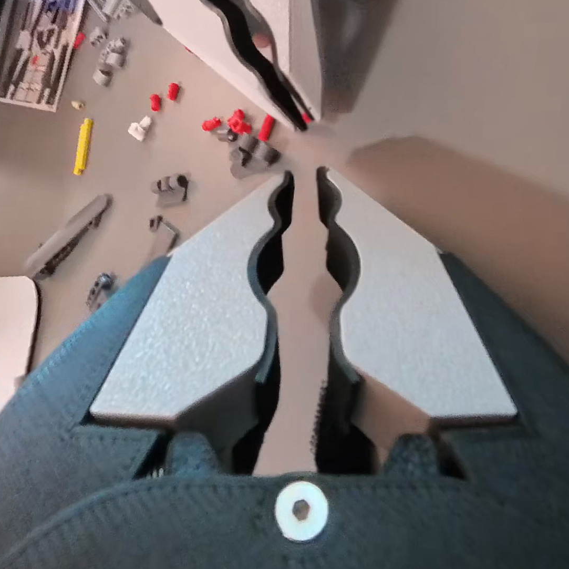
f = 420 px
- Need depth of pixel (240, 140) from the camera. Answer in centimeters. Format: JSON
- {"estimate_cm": 20.9}
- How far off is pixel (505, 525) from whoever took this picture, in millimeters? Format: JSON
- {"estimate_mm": 52}
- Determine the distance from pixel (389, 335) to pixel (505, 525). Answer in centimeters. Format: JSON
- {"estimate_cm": 3.2}
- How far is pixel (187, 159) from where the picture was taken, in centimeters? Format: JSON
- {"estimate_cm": 23.4}
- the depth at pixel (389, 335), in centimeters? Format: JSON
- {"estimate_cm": 7.7}
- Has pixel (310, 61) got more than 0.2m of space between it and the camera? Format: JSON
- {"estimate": false}
